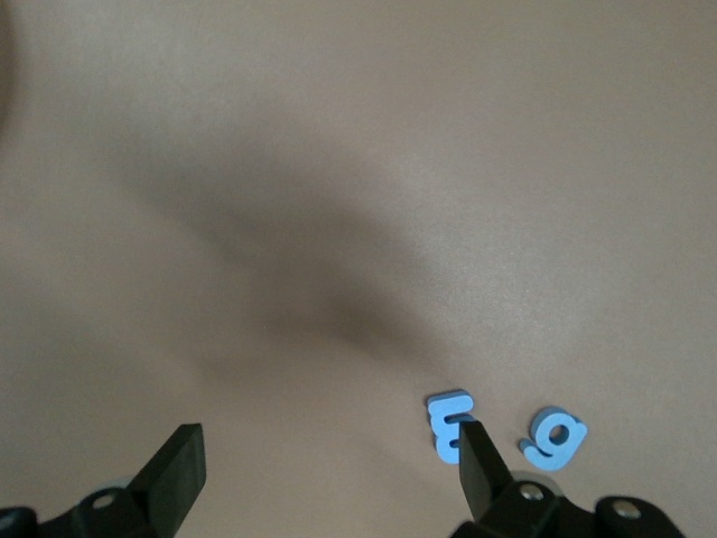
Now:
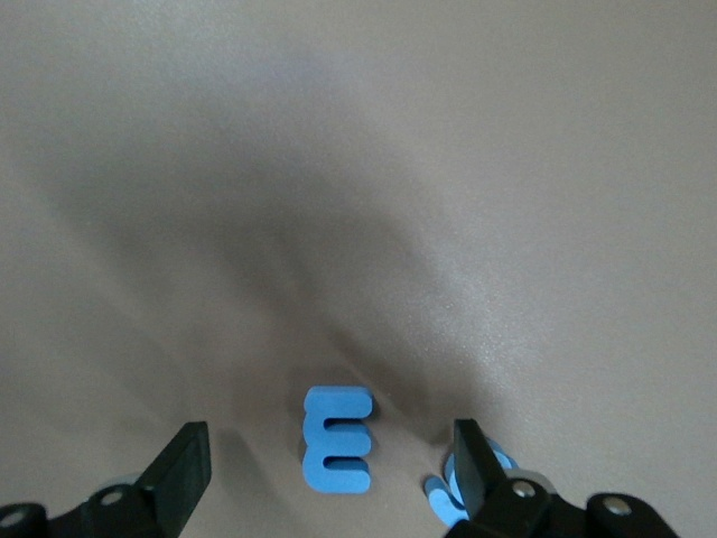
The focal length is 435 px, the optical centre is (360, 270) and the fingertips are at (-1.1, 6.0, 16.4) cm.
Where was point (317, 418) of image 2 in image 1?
[439, 417]
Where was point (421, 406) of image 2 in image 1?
[502, 392]
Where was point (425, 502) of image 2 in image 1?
[522, 457]
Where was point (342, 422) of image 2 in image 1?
[455, 416]
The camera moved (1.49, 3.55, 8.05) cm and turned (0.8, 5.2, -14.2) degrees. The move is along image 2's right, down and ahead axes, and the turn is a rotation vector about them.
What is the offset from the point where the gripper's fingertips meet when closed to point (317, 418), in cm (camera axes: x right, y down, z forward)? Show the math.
In image 1: (439, 417)
Lens distortion: small
Without the rotation = (439, 417) rotated by (-0.8, -5.2, 14.2) degrees = (361, 432)
Parallax in x = 361 - 317 = 44 px
Pixels from centre = 361 - 360 = 1 px
Depth = (focal length * move right - pixels from centre * move ahead) / parallax = (435 * 1.49 - 1 * 8.05) / 44 = (648.15 - 8.05) / 44 = 640.1 / 44 = 14.5 cm
Right of the camera = (x - centre x) * depth / focal length = (317 - 360) * 14.5 / 435 = -1.4 cm
Down from the camera = (y - centre y) * depth / focal length = (418 - 270) * 14.5 / 435 = 4.9 cm
Offset = (right, down, depth) - fingertips = (-1.4, 4.9, 14.5) - (-1.1, 6.0, 16.4) = (-0.3, -1.1, -1.9) cm
Is that point where the fingertips would close? maybe
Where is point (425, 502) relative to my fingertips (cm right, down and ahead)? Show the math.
In image 1: (522, 457)
Lens distortion: small, but there's too little parallax to triangulate reliably
Depth ~ 15.8 cm
Right of the camera = (x - centre x) * depth / focal length = (425 - 360) * 15.8 / 435 = 2.4 cm
Down from the camera = (y - centre y) * depth / focal length = (502 - 270) * 15.8 / 435 = 8.4 cm
Offset = (right, down, depth) - fingertips = (2.4, 8.4, 15.8) - (-1.1, 6.0, 16.4) = (3.5, 2.4, -0.6) cm
Is that point where the fingertips would close? no
